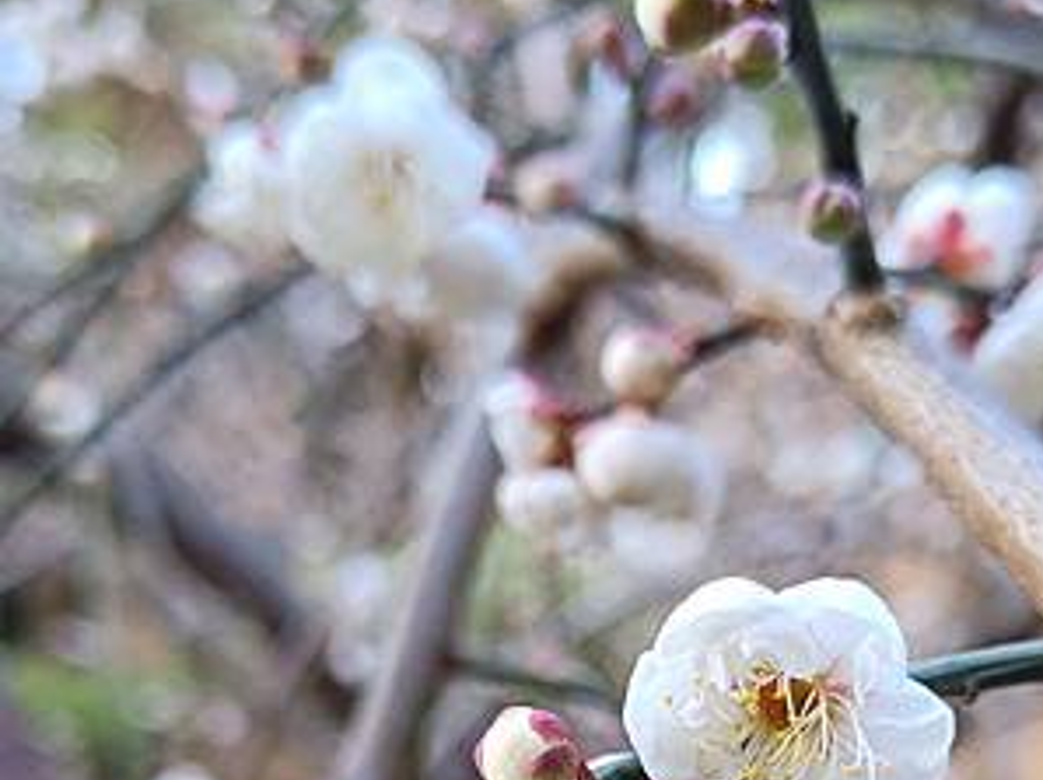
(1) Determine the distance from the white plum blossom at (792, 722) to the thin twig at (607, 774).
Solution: ~0.016 metres.
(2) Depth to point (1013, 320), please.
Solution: ~0.312 metres.
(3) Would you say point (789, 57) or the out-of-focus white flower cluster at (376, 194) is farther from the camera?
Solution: The out-of-focus white flower cluster at (376, 194).
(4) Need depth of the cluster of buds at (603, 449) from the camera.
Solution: ~0.312 metres.
